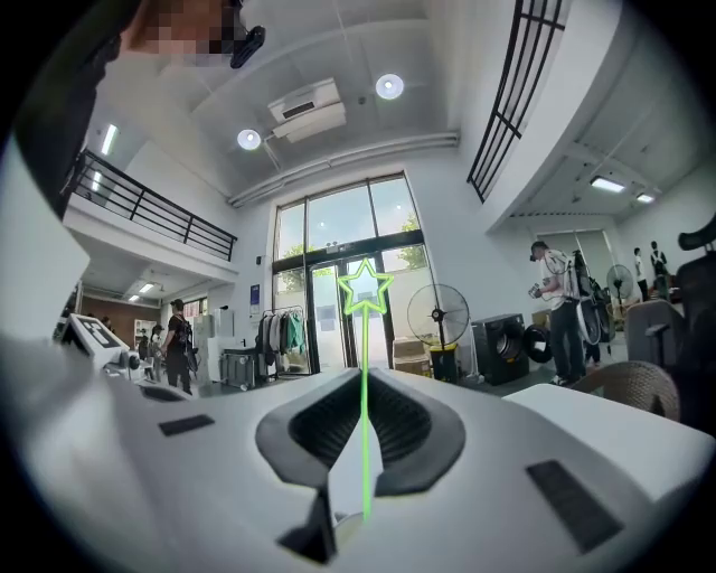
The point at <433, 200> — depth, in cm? The point at <433, 200> sits about 321.2 cm away.
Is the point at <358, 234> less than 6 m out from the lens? yes
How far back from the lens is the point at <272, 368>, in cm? 320.0 cm from the camera.
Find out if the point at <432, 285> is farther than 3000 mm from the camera no
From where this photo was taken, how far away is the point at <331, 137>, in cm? About 374.4 cm from the camera.
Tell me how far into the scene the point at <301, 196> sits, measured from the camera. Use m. Estimated at 4.213 m.
